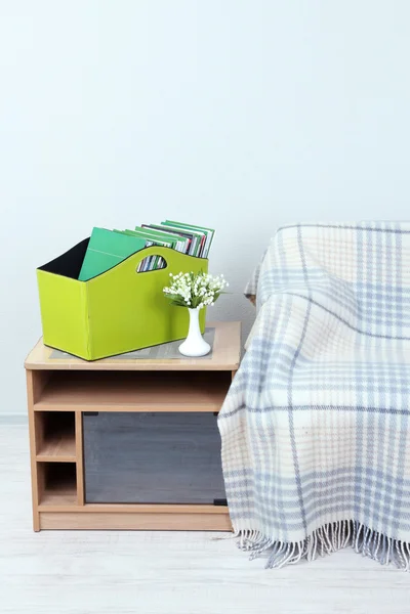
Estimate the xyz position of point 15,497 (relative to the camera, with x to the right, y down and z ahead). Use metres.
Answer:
(-0.49, 0.49, 2.13)

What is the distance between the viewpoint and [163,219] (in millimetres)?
2463

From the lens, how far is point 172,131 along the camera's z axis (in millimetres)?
2391

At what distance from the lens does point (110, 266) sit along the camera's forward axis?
6.84 ft

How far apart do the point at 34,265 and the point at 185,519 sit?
95 centimetres

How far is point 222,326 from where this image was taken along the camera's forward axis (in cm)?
221

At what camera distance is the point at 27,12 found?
2.31 m

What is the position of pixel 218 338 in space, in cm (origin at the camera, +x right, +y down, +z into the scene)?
(4, 8, 210)

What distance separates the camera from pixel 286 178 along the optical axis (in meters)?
2.42

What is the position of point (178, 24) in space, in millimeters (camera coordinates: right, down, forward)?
(-73, -790, 2314)

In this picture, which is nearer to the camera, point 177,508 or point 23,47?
point 177,508

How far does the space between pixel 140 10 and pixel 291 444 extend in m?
1.28

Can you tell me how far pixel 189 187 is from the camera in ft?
7.98

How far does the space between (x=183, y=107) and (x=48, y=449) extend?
104 cm

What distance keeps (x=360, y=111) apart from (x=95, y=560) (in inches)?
55.5

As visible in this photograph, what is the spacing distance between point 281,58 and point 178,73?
291 mm

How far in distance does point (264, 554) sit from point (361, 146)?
118 centimetres

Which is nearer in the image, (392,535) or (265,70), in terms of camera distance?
(392,535)

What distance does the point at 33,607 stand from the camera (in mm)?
1698

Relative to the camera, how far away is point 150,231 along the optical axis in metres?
2.11
